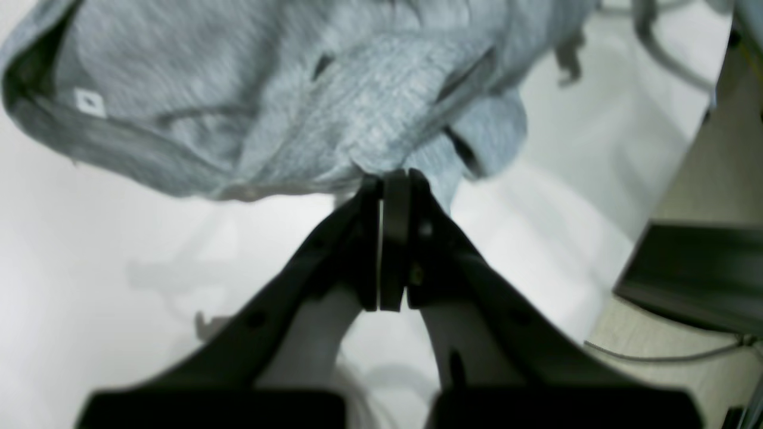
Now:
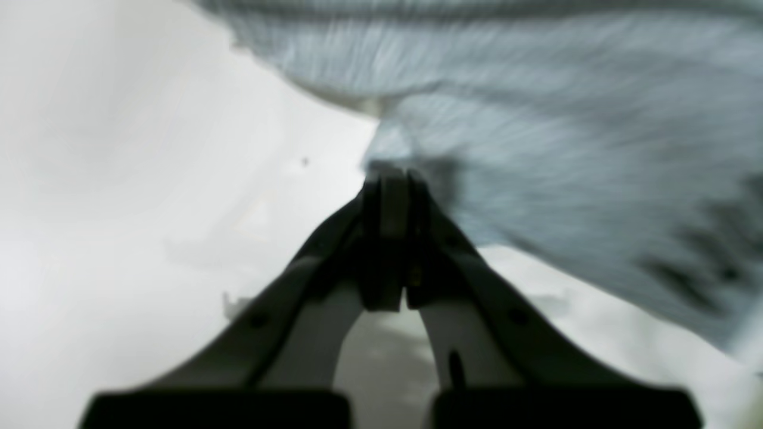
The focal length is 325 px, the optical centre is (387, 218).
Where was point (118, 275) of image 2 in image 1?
out of view
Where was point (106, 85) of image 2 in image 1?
out of view
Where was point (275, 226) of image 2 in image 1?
[39, 226]
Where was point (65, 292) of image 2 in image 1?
out of view
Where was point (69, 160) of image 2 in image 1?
out of view
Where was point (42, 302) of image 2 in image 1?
out of view
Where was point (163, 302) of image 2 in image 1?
out of view
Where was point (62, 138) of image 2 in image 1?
out of view
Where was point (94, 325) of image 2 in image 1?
out of view
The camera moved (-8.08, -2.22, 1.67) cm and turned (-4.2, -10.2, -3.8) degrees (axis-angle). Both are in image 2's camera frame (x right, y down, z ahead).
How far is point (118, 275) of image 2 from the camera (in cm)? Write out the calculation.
Same point in image 1: out of view, so can't triangulate
Depth ~ 16.8 cm
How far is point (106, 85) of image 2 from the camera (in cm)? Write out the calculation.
Same point in image 1: out of view, so can't triangulate
Depth ~ 15.1 cm
